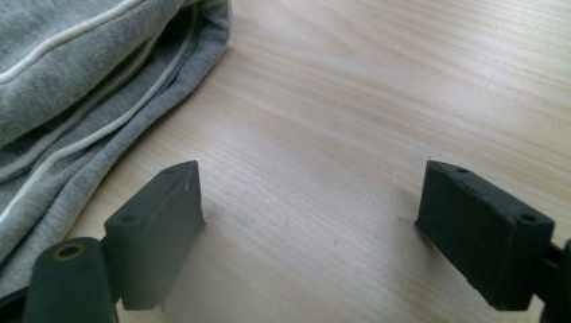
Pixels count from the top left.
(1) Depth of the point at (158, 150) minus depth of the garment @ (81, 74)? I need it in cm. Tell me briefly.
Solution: 2.4 cm, approximately.
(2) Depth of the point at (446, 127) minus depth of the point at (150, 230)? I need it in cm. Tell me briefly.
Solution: 6.4 cm, approximately.
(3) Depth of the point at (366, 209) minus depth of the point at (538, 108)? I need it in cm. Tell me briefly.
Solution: -2.1 cm, approximately.
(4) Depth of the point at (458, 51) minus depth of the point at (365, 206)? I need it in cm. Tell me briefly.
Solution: 3.7 cm, approximately.
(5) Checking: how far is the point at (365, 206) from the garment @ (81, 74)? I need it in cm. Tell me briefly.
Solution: They're about 10.8 cm apart.
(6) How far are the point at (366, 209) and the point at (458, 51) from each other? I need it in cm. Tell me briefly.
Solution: They're about 10.0 cm apart.
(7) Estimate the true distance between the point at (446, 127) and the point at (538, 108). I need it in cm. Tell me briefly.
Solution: It's about 4.4 cm.
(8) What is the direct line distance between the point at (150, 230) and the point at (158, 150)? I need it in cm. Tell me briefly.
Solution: 6.7 cm or so.
